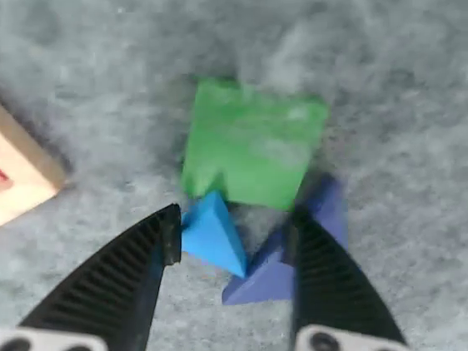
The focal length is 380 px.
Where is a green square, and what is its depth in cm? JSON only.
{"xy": [256, 147], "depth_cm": 11.3}
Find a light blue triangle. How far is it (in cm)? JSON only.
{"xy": [211, 235], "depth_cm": 12.3}
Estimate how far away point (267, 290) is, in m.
0.142
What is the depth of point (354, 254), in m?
0.142
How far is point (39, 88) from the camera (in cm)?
10.9
